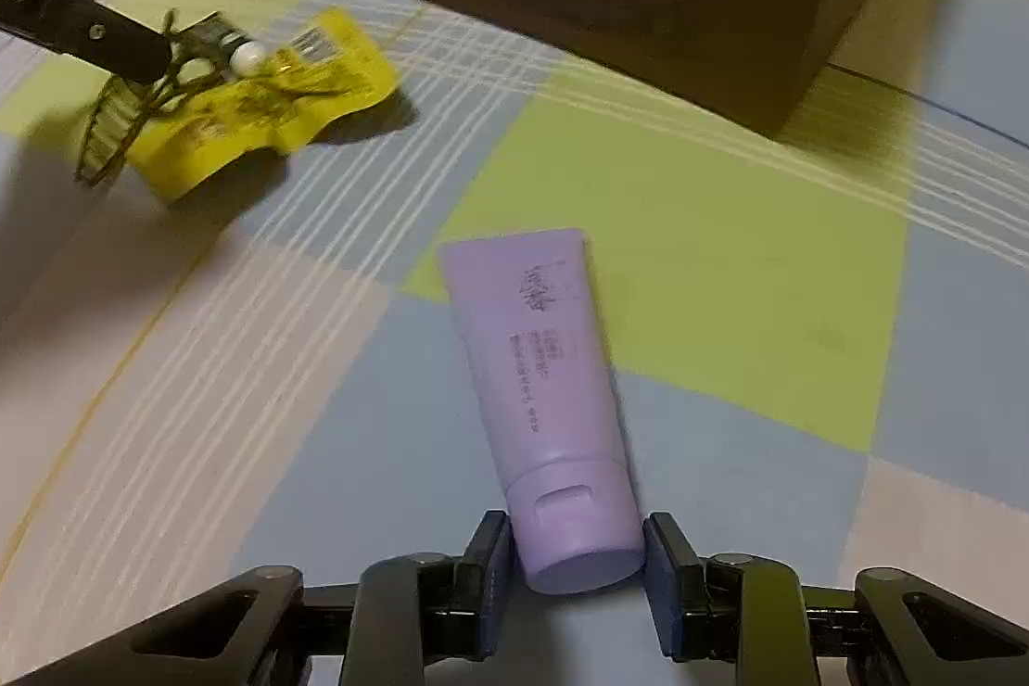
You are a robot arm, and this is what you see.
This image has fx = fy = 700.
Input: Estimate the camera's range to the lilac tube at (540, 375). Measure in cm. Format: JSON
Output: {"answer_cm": 14.9}
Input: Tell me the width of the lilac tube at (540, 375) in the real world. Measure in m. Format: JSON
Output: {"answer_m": 0.029}
